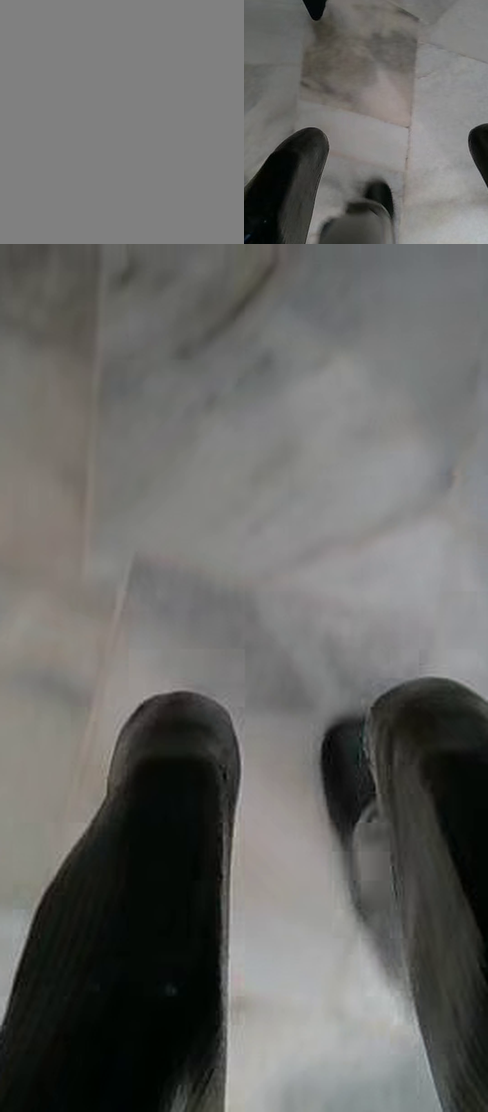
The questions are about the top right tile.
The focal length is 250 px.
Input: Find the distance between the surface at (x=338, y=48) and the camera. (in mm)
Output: 682 millimetres
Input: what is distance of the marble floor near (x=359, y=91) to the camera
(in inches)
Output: 26.2 inches
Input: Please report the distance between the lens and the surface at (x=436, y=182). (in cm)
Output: 62.2 centimetres
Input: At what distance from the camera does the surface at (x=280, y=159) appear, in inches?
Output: 2.7 inches
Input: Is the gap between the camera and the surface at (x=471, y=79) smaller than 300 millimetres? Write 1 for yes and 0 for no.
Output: 0
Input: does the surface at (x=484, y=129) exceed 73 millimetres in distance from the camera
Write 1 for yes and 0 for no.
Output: 1
